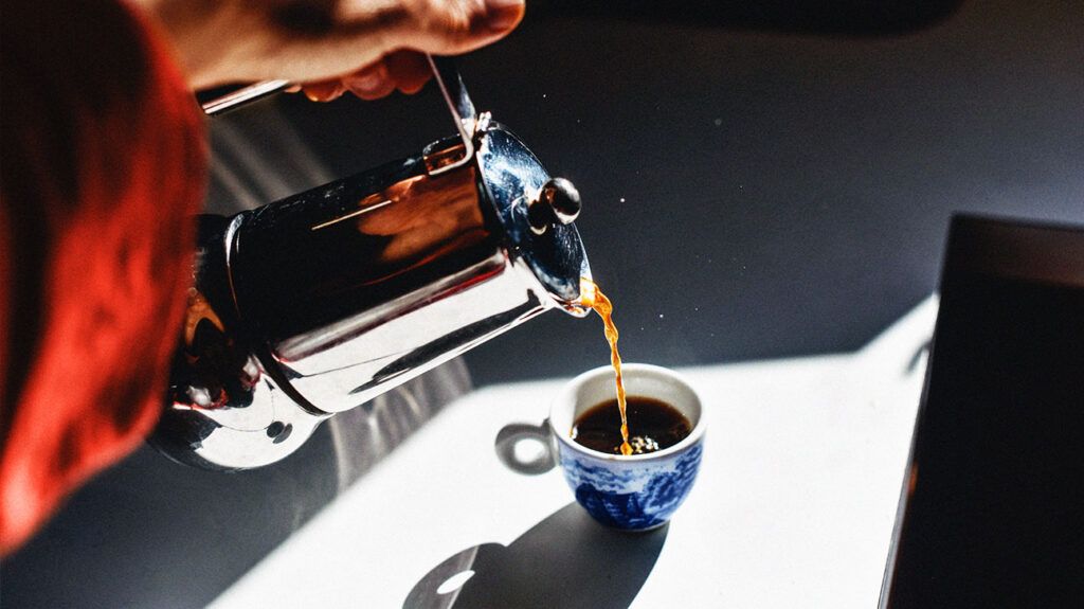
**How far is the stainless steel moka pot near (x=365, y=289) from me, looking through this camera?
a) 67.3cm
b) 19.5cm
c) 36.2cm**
c

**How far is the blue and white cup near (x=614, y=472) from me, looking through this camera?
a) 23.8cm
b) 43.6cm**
b

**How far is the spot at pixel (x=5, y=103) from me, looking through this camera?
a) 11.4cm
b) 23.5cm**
b

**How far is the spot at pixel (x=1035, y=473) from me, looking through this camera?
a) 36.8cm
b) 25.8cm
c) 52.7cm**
c

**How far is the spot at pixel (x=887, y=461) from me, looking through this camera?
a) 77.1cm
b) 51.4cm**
b

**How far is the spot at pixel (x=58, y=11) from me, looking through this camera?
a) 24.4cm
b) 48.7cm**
a

